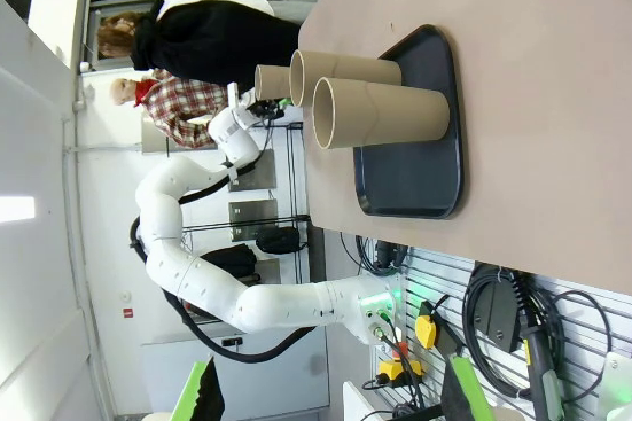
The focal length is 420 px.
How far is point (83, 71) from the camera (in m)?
3.822
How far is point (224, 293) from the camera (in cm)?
96.7
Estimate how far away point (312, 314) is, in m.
0.988
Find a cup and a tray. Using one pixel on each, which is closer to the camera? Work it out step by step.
Cup: pixel (358, 112), depth ≈ 44.2 cm
Tray: pixel (404, 180), depth ≈ 63.0 cm
Comparison: 44.2 < 63.0
Answer: cup
